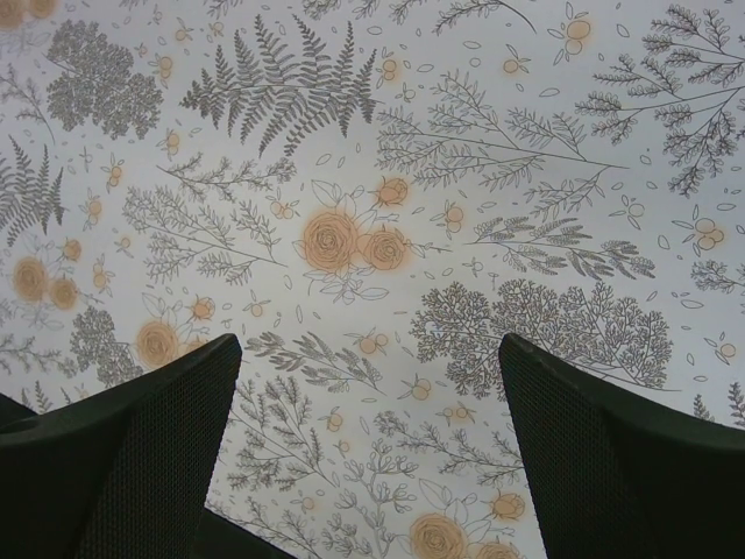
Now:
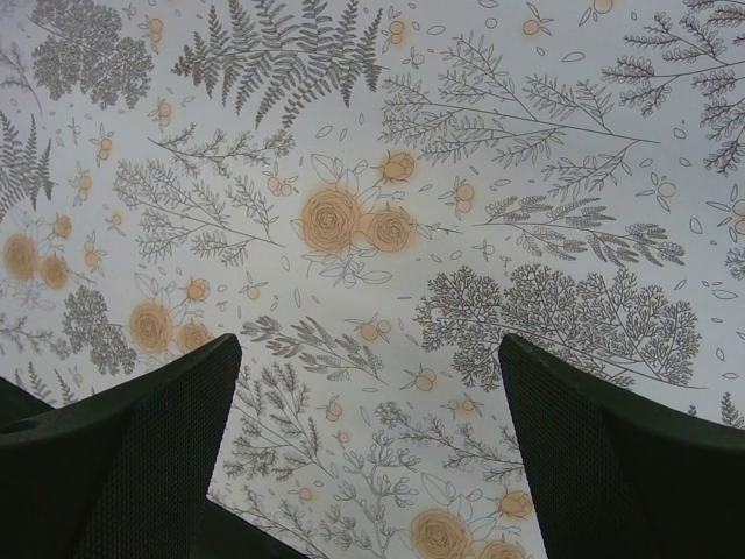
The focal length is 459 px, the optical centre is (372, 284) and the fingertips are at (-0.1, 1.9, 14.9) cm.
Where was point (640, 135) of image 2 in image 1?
[611, 161]
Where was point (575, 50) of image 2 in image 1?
[550, 86]
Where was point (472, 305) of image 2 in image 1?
[463, 318]
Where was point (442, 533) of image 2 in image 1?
[440, 537]
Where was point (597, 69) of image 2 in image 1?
[571, 103]
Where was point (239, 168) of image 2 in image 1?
[243, 193]
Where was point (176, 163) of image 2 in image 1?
[183, 189]
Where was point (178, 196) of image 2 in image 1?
[185, 220]
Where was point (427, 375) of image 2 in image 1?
[423, 385]
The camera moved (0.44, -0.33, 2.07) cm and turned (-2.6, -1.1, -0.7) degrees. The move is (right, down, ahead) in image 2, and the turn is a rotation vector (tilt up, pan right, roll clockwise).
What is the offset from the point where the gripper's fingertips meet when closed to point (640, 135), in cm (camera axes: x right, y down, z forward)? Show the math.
Same point in image 1: (611, 161)
Lens distortion: small
Corrected for the turn = (611, 161) rotated by (2.6, 1.1, 0.7) degrees = (627, 140)
Shift in x = 627 - 640 = -13 px
Pixels from centre = 627 - 372 = 255 px
Depth = (focal length * move right - pixels from centre * move ahead) / shift = (459 * 0.44 - 255 * 2.07) / (-13) = (201.96 - 527.85) / (-13) = -325.89 / (-13) = 25.1 cm
Right of the camera ~ 14.8 cm
Down from the camera ~ -8.3 cm
Offset = (right, down, depth) - fingertips = (14.8, -8.3, 25.1) - (-0.1, 1.9, 14.9) = (14.9, -10.2, 10.2) cm
Would the fingertips close on that exact spot? no
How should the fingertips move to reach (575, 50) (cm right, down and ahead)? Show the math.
Same point in image 1: (550, 86)
Lens distortion: small, but the shift is too small to rely on once the turn is undone
Depth ~ 24.8 cm
Right of the camera ~ 11.1 cm
Down from the camera ~ -12.8 cm
Offset = (right, down, depth) - fingertips = (11.1, -12.8, 24.8) - (-0.1, 1.9, 14.9) = (11.2, -14.7, 9.9) cm
Would the fingertips close on that exact spot? no
